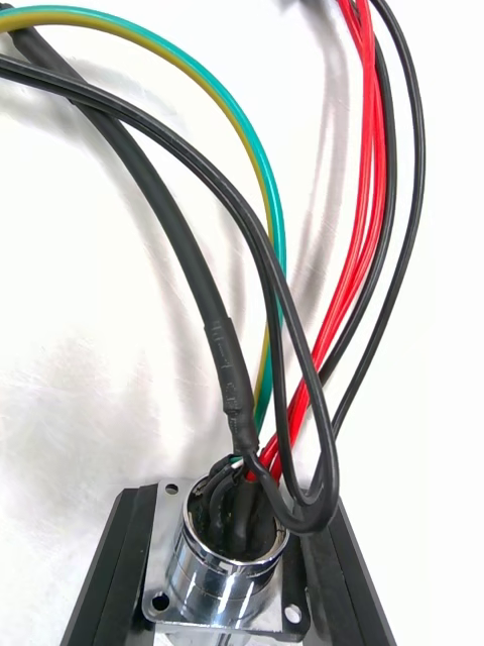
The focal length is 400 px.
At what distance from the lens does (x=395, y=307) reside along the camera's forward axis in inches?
4.24

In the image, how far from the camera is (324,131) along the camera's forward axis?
0.10m

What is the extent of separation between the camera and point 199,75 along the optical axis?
0.09m

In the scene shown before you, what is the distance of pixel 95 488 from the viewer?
110 mm

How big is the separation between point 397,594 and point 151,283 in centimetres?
11.4

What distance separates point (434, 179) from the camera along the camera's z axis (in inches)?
4.14

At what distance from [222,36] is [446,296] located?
0.297 ft

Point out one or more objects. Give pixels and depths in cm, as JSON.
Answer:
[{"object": "round metal socket", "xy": [224, 570], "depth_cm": 8.1}]

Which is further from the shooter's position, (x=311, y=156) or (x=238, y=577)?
(x=311, y=156)

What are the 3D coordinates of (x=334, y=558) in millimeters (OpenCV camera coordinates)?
(21, 52, 85)

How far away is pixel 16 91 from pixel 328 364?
0.352 feet

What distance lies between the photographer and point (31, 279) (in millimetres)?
105

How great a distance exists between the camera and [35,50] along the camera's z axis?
0.09m

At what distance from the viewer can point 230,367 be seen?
8.7cm

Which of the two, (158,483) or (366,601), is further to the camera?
(158,483)

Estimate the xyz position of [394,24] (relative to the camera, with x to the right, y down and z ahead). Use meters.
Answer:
(0.038, -0.073, 0.096)
